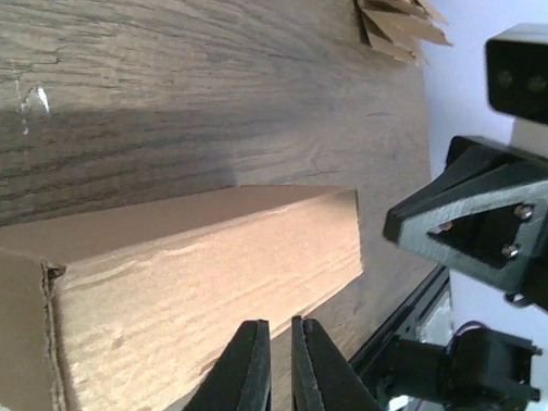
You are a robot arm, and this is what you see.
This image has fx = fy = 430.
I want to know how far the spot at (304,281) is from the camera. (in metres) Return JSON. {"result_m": 0.199}
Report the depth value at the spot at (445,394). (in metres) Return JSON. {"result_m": 0.446}
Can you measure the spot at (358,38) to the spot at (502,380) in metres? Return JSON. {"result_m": 0.382}
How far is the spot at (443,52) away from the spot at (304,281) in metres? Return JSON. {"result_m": 0.633}
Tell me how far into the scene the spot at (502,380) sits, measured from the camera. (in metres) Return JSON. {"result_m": 0.407}
